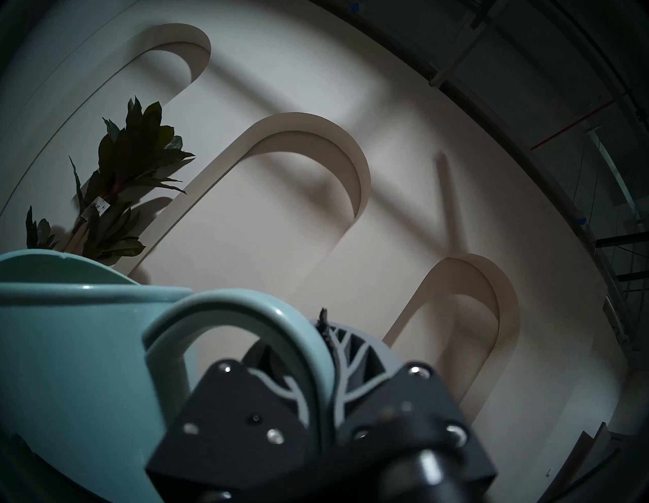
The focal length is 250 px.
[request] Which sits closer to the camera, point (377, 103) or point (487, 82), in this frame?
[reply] point (377, 103)
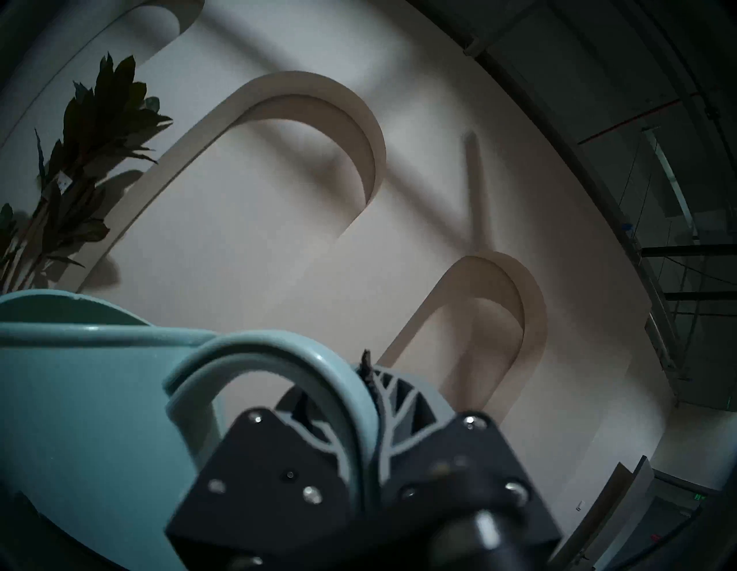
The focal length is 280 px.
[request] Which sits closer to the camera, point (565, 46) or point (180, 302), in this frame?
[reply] point (180, 302)
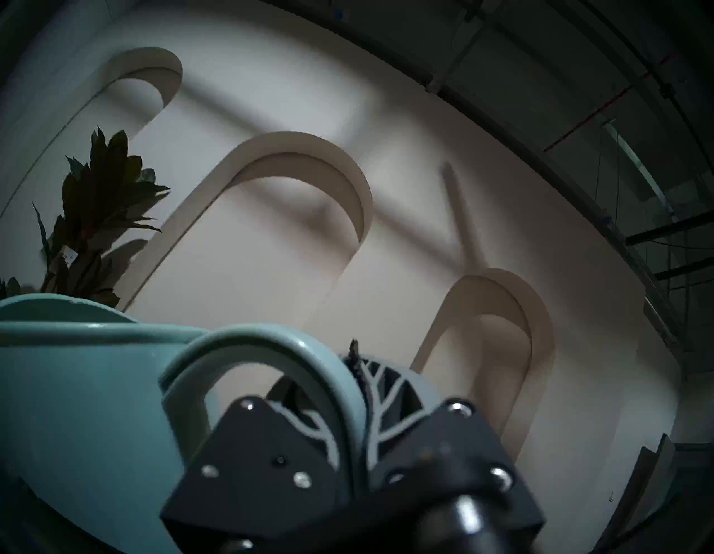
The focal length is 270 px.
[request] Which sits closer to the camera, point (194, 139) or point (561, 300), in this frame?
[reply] point (194, 139)
